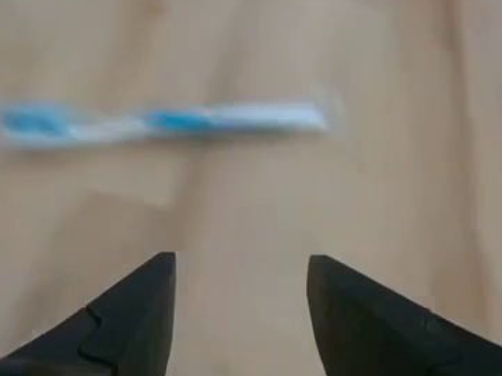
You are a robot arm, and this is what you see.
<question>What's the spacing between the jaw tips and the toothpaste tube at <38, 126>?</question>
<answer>approximately 5.9 inches</answer>
